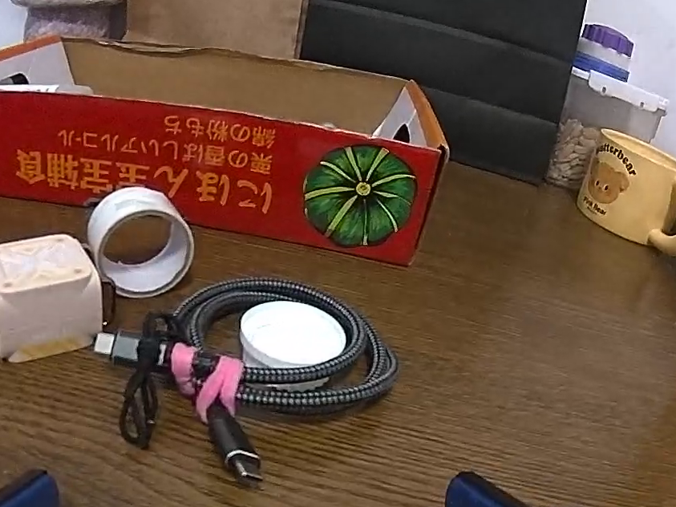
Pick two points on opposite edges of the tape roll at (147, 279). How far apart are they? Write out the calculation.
Physical span ~ 5.0 cm
Edges: (106, 198), (173, 287)
Apparent span = sqrt((173 - 106)**2 + (287 - 198)**2) = 111 px
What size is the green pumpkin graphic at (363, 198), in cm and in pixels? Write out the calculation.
Physical span ~ 5.5 cm
Edges: (322, 158), (396, 231)
Apparent span = sqrt((396 - 322)**2 + (231 - 158)**2) = 104 px
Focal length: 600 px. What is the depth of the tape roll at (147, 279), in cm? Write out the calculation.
Depth = focal length * physical span / apparent span = 600 * 5.0 / 111 = 27.0 cm
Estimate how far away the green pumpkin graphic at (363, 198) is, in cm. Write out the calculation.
Depth = focal length * physical span / apparent span = 600 * 5.5 / 104 = 31.7 cm
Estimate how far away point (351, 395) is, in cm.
20.1
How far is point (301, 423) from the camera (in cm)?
20.8
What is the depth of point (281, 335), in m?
0.223
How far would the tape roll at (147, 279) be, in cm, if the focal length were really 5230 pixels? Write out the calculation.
Depth = focal length * physical span / apparent span = 5230 * 5.0 / 111 = 235.6 cm
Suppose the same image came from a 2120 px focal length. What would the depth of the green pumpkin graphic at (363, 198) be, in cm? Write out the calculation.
Depth = focal length * physical span / apparent span = 2120 * 5.5 / 104 = 112.1 cm
